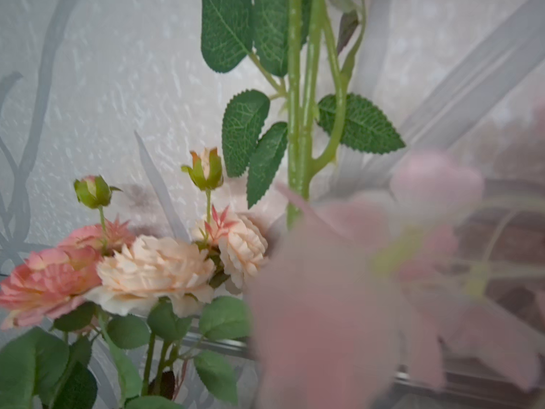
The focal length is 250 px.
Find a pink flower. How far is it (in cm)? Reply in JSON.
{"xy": [44, 286], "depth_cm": 17.2}
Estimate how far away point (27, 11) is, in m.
0.273
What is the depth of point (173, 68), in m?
0.242
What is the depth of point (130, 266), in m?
0.146
